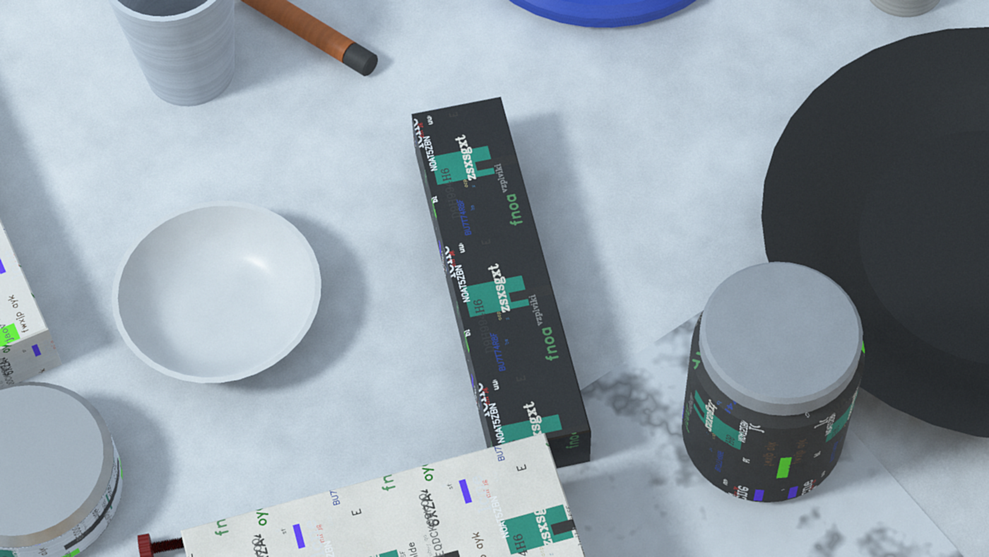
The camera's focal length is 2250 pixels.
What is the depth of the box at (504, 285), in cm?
109.2
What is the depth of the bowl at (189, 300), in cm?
109.3
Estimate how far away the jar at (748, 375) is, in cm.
99.3
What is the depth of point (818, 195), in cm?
113.3
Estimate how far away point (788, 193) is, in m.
1.12
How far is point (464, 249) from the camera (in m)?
1.09
